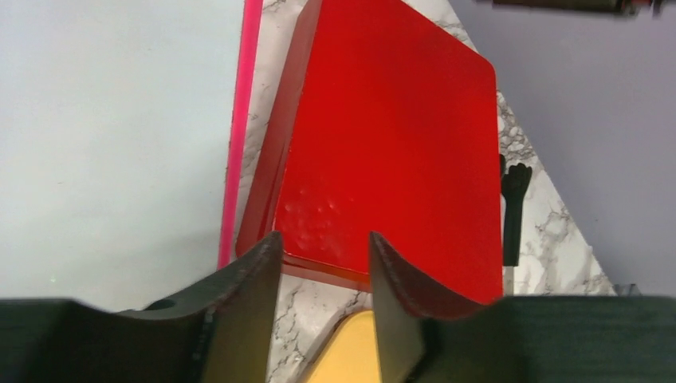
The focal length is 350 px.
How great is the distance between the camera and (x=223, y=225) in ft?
0.519

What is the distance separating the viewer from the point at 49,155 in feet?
0.357

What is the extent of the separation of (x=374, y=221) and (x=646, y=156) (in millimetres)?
431

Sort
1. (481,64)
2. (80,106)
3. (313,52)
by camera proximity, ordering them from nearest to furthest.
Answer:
(80,106), (313,52), (481,64)

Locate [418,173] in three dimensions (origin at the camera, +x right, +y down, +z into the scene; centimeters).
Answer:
(5.7, -1.6, 25.8)

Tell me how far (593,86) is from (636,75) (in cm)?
4.2

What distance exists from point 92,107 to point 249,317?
81 mm

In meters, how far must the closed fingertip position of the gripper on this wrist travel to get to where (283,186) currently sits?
0.063

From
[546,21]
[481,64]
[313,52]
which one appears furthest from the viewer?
[546,21]

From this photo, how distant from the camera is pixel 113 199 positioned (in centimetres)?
12.7

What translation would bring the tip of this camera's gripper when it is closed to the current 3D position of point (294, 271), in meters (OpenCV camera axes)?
(-0.026, 0.036, 0.098)

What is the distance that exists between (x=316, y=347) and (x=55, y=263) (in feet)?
0.613

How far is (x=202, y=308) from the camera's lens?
0.228ft

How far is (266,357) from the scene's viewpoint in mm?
112

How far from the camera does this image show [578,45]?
0.423 meters

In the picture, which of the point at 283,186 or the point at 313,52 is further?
the point at 313,52

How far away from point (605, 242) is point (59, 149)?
25.98 inches

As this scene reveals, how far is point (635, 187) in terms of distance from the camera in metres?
0.462

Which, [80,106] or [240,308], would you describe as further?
[80,106]

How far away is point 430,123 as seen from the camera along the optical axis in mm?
279

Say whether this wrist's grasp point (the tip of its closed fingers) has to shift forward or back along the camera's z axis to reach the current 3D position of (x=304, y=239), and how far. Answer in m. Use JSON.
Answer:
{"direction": "forward", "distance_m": 0.050}

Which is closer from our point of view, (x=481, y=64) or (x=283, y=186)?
(x=283, y=186)

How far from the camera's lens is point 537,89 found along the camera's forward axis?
47.4cm

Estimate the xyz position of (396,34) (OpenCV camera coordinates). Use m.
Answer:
(0.046, -0.134, 0.287)

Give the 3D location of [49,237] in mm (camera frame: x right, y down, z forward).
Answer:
(-107, 15, 125)

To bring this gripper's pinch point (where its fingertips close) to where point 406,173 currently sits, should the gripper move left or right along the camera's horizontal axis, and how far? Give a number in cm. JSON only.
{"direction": "right", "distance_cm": 5.5}
